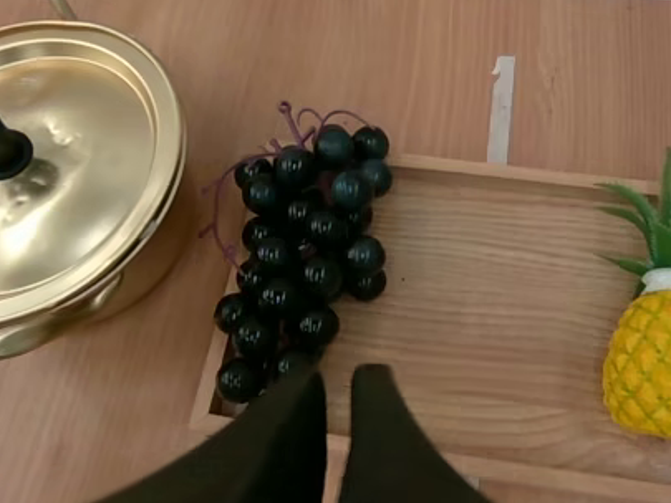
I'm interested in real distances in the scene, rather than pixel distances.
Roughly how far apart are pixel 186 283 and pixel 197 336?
32mm

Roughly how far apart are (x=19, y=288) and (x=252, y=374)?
11.1 cm

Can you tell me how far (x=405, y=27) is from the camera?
41.7 cm

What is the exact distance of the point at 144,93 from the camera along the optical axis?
1.116 feet

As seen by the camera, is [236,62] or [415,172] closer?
[415,172]

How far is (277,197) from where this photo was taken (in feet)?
1.064

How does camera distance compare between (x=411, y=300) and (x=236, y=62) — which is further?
(x=236, y=62)

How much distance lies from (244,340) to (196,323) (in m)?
0.070

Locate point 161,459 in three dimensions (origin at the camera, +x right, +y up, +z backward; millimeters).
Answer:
(-86, -104, -341)

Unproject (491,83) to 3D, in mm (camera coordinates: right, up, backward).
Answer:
(97, 106, -391)

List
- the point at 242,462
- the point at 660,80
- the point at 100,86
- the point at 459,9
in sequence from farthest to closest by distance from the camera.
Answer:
the point at 459,9, the point at 660,80, the point at 100,86, the point at 242,462

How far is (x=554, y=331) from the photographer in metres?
0.322

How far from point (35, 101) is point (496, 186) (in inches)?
9.67

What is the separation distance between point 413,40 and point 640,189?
0.177m

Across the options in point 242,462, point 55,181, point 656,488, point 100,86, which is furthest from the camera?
point 100,86

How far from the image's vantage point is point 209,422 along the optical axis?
31.8 cm

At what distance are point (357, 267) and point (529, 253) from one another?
3.82 inches

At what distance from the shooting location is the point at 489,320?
0.329 m

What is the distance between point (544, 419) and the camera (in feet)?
1.008

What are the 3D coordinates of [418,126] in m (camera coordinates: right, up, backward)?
(0.051, 0.076, -0.388)

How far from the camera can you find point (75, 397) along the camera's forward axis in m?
0.360

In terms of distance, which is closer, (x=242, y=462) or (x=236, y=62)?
(x=242, y=462)

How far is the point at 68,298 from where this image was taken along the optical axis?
0.970ft
